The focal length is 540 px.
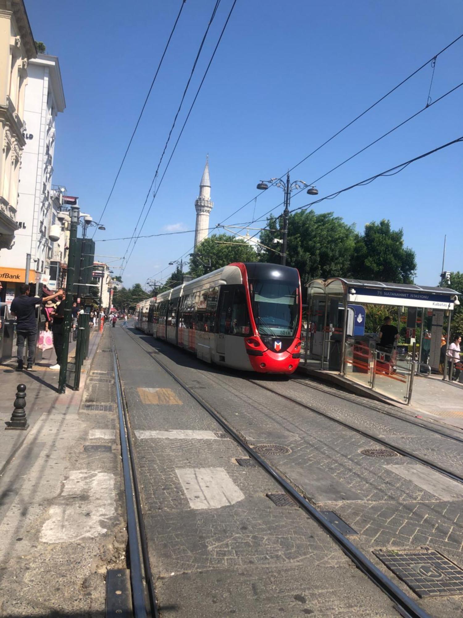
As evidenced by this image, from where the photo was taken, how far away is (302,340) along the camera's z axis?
78.1 feet

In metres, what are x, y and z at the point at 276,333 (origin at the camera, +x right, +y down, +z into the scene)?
(1.23, 0.67, 14.77)

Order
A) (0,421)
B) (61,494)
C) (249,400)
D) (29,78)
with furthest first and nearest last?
(29,78) → (249,400) → (0,421) → (61,494)

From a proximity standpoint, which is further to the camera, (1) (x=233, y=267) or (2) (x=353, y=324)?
(2) (x=353, y=324)

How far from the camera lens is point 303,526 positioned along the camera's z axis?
470cm

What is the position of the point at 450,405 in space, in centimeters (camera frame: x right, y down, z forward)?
(508, 224, 1257)

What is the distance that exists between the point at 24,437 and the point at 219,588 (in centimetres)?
428

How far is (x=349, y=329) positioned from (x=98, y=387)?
8.33m

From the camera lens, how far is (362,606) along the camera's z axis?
11.3 feet

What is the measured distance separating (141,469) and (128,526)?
1.67m

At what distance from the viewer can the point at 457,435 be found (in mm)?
9469

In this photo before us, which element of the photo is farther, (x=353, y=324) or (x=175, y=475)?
(x=353, y=324)

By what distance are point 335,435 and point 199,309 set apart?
11682 mm

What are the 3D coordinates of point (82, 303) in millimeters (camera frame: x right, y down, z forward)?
(-4536, -164, 16438)

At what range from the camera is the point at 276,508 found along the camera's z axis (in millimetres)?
5109

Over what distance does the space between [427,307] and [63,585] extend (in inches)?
558

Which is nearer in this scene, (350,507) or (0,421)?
(350,507)

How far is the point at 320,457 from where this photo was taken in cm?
705

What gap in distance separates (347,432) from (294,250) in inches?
1332

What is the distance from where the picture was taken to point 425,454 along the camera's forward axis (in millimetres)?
7656

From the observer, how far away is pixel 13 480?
5.38 m

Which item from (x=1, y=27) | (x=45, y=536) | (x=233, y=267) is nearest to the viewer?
(x=45, y=536)

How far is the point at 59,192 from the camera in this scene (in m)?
53.7
